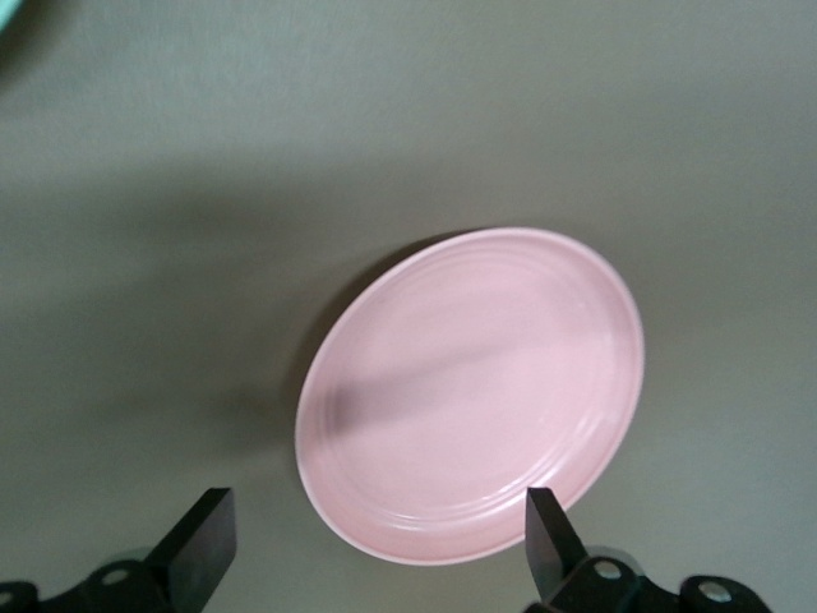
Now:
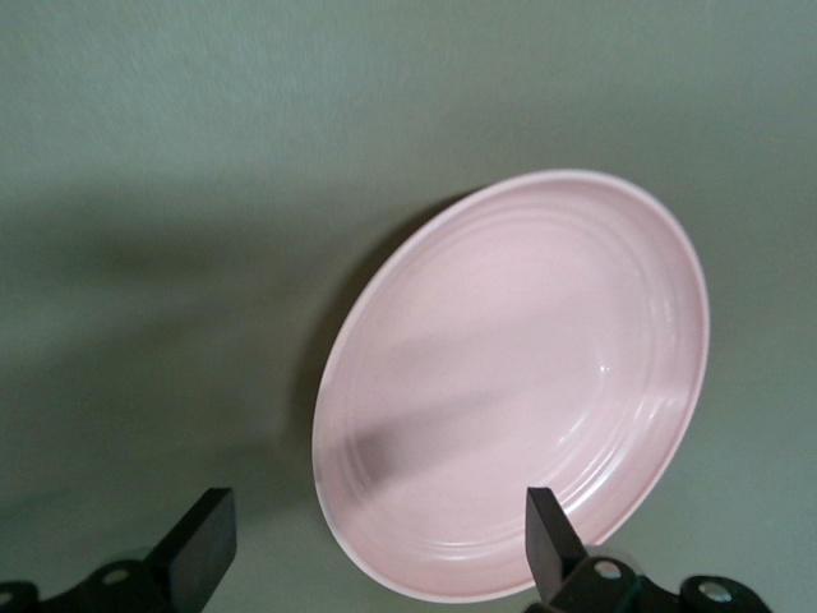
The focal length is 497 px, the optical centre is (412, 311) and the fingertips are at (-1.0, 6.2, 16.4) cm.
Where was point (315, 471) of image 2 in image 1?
[298, 414]
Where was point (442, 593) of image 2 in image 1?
[392, 552]
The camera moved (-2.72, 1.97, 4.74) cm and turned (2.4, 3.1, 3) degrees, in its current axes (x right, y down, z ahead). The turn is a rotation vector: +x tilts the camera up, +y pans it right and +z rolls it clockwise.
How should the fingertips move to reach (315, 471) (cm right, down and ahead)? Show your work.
Same point in image 1: (298, 414)
Lens distortion: small
Without the rotation = (298, 414) rotated by (-2.4, -3.1, -3) degrees = (274, 444)
Shift in x = 274 - 315 = -41 px
Pixels from centre = 274 - 412 = -138 px
Depth = (focal length * move right - pixels from centre * move ahead) / shift = (497 * (-2.72) - (-138) * 4.74) / (-41) = (-1351.84 - (-654.12)) / (-41) = -697.72 / (-41) = 17.0 cm
Right of the camera = (x - centre x) * depth / focal length = (315 - 412) * 17.0 / 497 = -3.3 cm
Down from the camera = (y - centre y) * depth / focal length = (471 - 311) * 17.0 / 497 = 5.5 cm
From the fingertips = (right, down, depth) - fingertips = (-3.3, 5.5, 17.0) - (-1.0, 6.2, 16.4) = (-2.3, -0.7, 0.6) cm
Between the fingers? maybe
